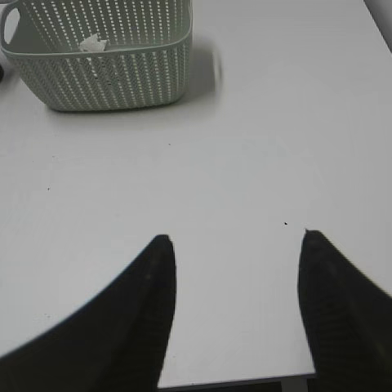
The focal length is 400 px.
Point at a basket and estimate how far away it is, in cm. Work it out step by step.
Pixel: (103, 73)
Edge pixels: (4, 56), (191, 56)
Apparent size = 191 − 4 = 187 px
True size ≈ 19.1 cm
Distance = focal length × true size ÷ apparent size = 400 × 19.1 ÷ 187 = 40.9 cm
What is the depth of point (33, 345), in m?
0.067
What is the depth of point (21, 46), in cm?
46.1
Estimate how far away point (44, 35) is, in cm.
51.5
